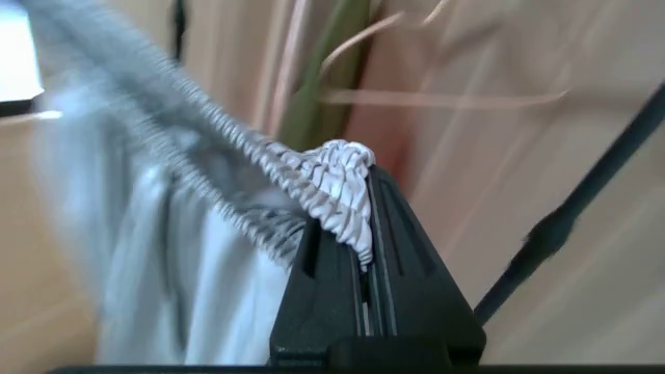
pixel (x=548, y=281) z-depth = 57.6 centimeters
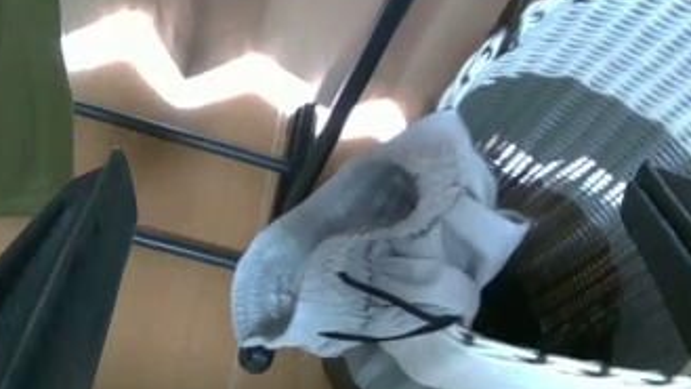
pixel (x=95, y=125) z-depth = 85.9 centimeters
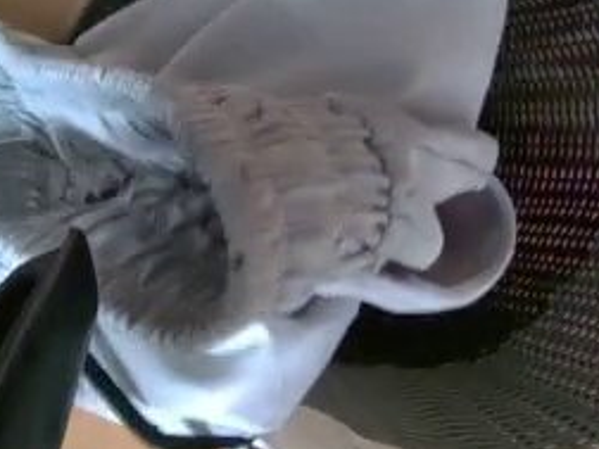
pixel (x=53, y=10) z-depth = 57.2 centimeters
